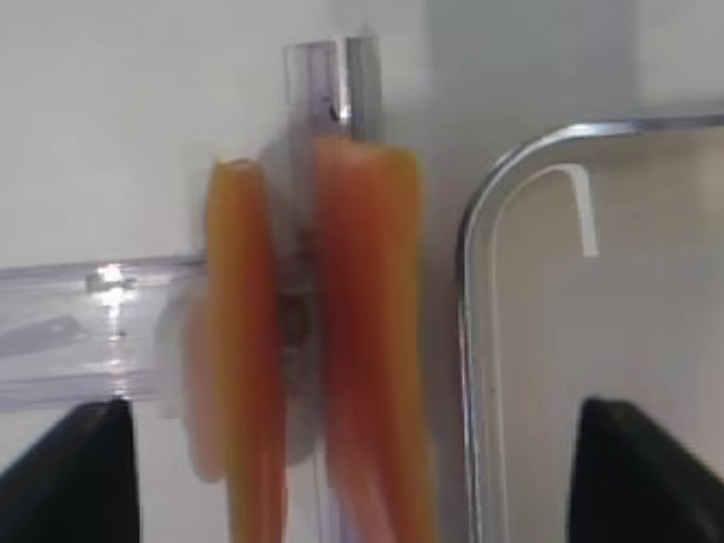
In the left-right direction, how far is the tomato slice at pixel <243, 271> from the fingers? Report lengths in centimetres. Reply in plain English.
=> The arm's lateral step to align the jaws with the tomato slice at pixel <243, 271> is 1.8 cm left.
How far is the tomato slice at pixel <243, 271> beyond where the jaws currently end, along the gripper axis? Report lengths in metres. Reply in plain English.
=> Along where the gripper points, the separation between its tips and the tomato slice at pixel <243, 271> is 0.056 m.
